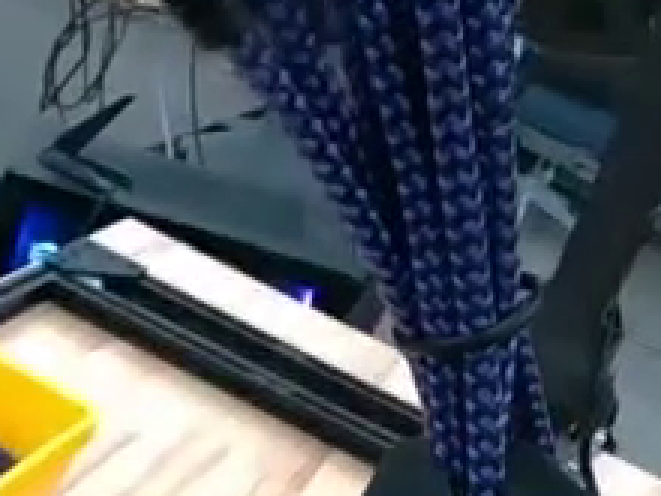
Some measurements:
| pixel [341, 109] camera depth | 90 mm |
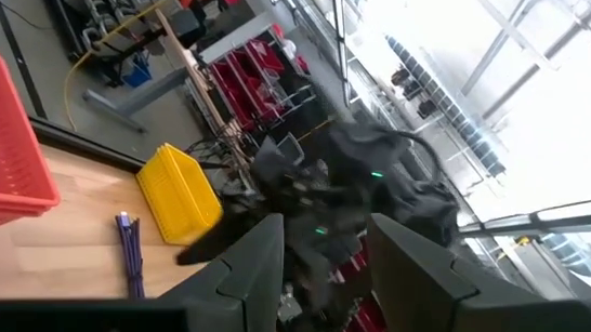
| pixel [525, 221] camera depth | 2686 mm |
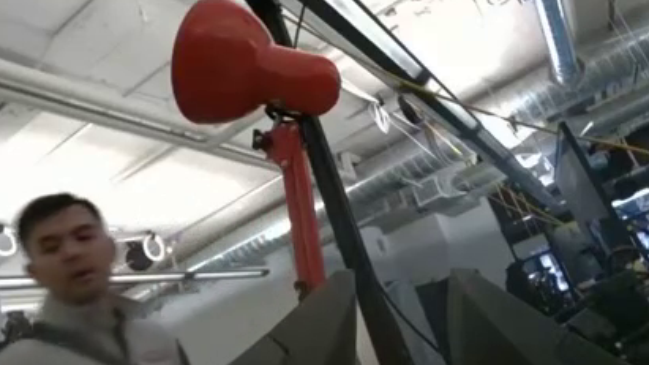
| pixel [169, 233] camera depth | 4086 mm |
